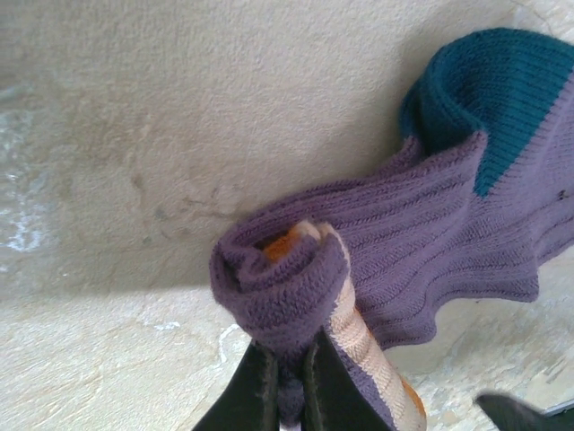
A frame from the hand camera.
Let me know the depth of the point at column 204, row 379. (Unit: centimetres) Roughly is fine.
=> 12 cm
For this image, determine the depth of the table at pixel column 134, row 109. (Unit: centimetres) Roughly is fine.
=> 8 cm
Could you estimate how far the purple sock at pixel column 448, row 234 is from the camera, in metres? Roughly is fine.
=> 0.11 m
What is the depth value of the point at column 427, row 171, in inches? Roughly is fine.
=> 4 in
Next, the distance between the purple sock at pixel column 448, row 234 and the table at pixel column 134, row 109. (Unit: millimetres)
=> 98 mm
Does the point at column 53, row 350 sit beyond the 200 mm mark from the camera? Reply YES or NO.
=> NO
